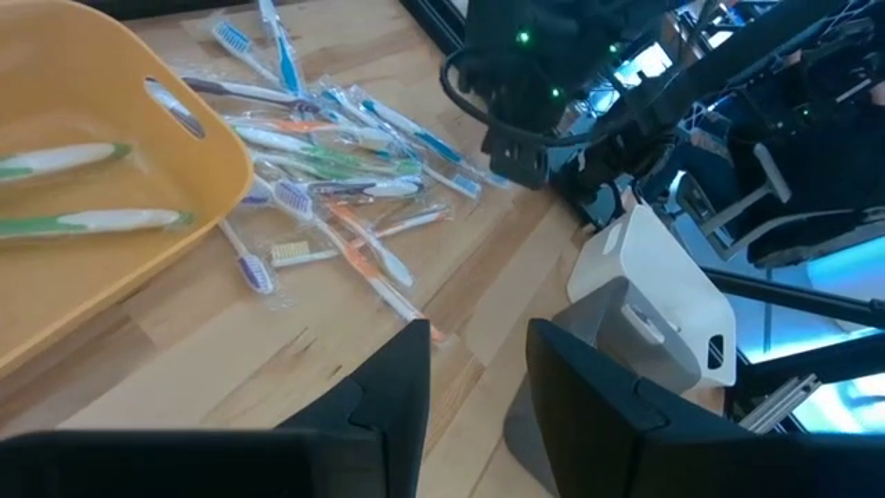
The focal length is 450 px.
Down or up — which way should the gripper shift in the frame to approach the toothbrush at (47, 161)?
up

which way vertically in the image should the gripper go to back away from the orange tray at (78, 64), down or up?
down

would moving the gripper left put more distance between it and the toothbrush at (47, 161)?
no

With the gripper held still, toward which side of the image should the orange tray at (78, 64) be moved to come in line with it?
right

